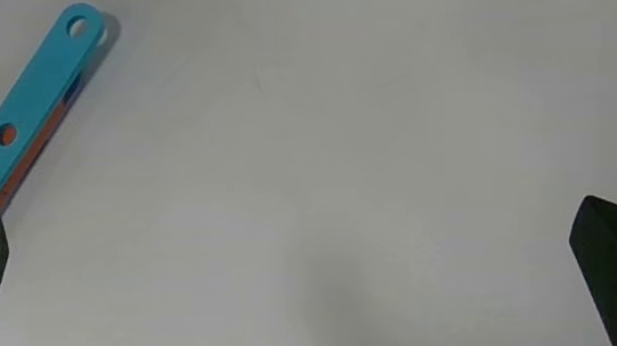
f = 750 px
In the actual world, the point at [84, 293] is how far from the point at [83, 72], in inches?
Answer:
4in.
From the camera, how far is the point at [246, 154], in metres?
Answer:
0.27m.
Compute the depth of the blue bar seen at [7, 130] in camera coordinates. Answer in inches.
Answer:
11in.
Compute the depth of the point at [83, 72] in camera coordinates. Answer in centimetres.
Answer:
29cm.
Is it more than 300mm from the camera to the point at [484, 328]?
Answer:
No.
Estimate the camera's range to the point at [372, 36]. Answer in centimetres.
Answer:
28cm.
